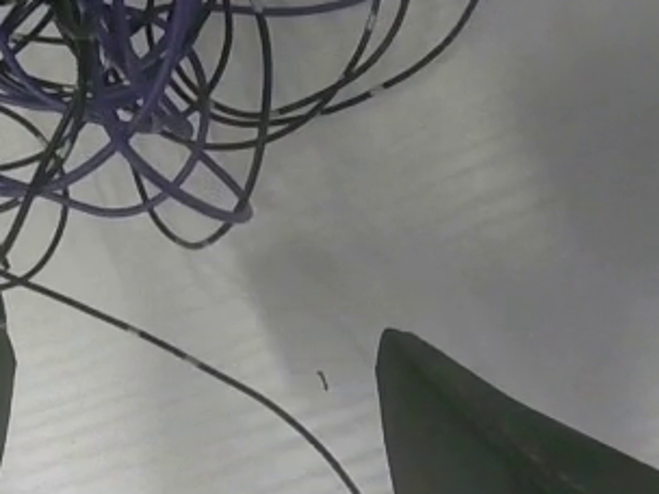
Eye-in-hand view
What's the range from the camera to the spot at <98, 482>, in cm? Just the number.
21.5
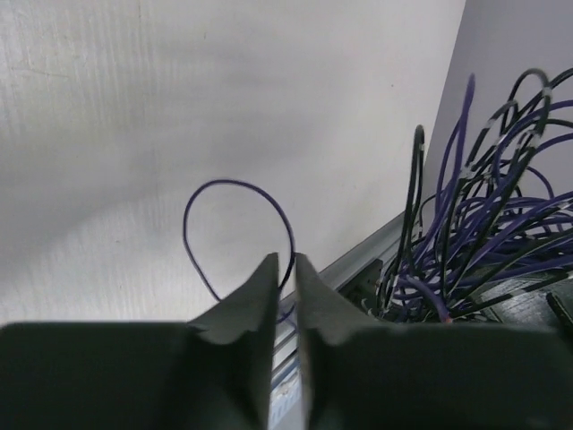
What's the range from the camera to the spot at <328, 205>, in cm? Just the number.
32.2
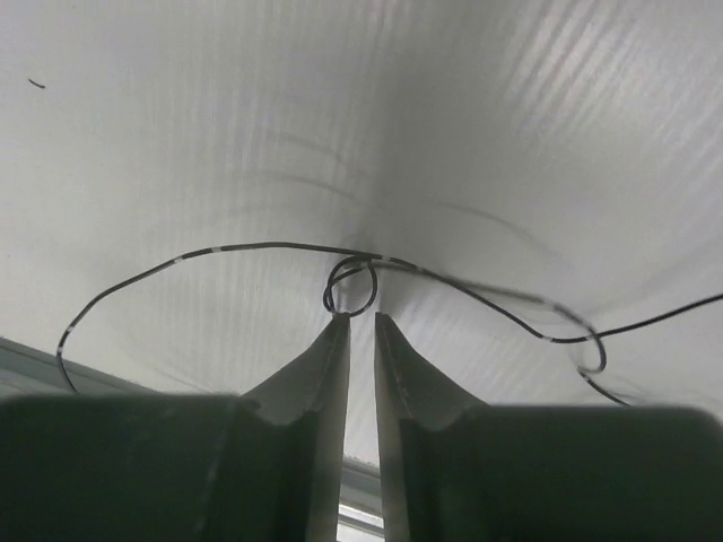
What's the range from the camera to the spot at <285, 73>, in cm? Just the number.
12.6
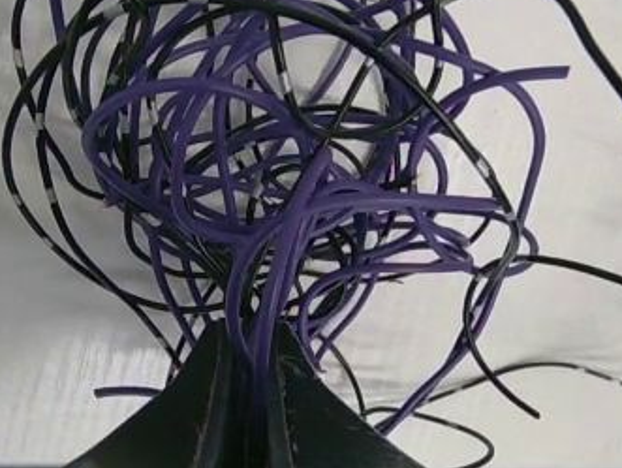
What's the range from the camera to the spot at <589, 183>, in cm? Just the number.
23.8
